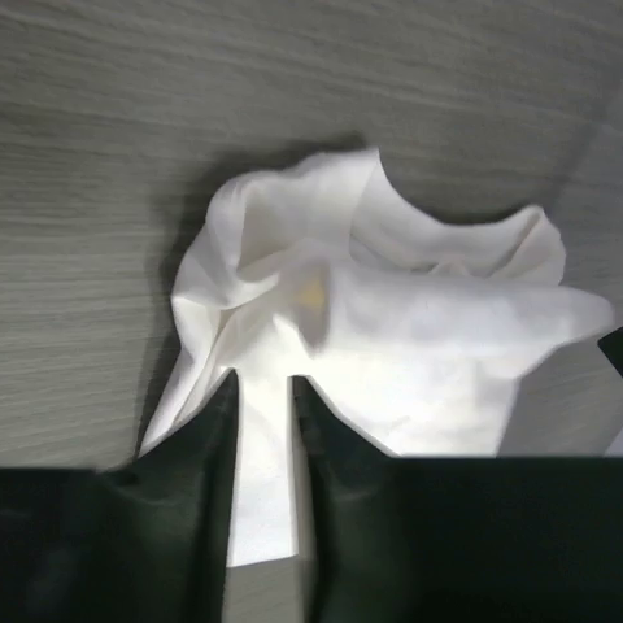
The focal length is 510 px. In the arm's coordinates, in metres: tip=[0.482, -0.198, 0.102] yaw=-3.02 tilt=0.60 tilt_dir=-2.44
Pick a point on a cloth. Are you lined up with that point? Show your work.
Cloth: at (414, 317)
Going straight down, the gripper lands at: (180, 279)
Gap right in the picture ≈ 0.093 m
Gap up in the picture ≈ -0.027 m
Picture right, in the arm's axes = (cos(yaw), sin(yaw)) = (cos(-3.02), sin(-3.02)) = (-0.993, -0.121)
Picture up, in the arm's axes = (-sin(yaw), cos(yaw)) = (0.121, -0.993)
Move = gap right * picture right + gap up * picture up = 0.093 * (-0.993, -0.121) + (-0.027) * (0.121, -0.993) = (-0.096, 0.016) m
Goal = tip + move = (0.482, -0.198) + (-0.096, 0.016) = (0.386, -0.182) m
Length of the move = sqrt((-0.096)^2 + 0.016^2) = 0.097 m
Lined up (within 0.02 m)? 0.097 >= 0.02, so no
